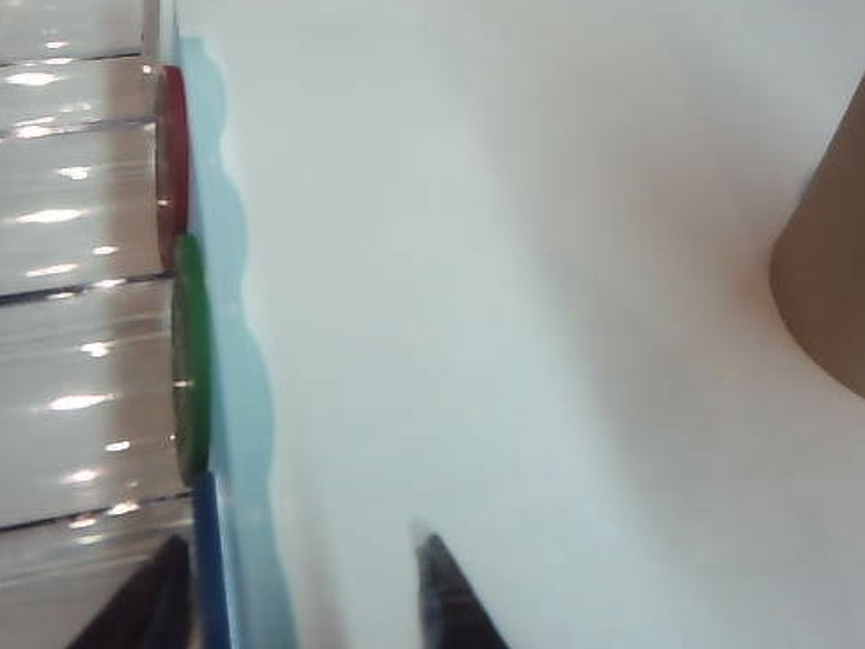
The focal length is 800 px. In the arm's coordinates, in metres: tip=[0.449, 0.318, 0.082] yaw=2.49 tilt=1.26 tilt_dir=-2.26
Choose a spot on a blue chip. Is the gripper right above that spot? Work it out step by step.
Blue chip: pixel (208, 561)
Spot straight below the gripper: (293, 617)
Error right in the image ≈ -0.011 m
Error up in the image ≈ -0.002 m
Image right, in the arm's axes = (cos(yaw), sin(yaw)) = (cos(2.49), sin(2.49)) = (-0.795, 0.606)
Image up, in the arm's axes = (-sin(yaw), cos(yaw)) = (-0.606, -0.795)
Move = error right * image right + error up * image up = -0.011 * (-0.795, 0.606) + (-0.002) * (-0.606, -0.795) = (0.010, -0.005) m
Goal = tip + move = (0.449, 0.318) + (0.010, -0.005) = (0.459, 0.313) m
Length of the move = sqrt(0.010^2 + (-0.005)^2) = 0.011 m
Lined up (within 0.02 m)? 0.011 < 0.02, so yes
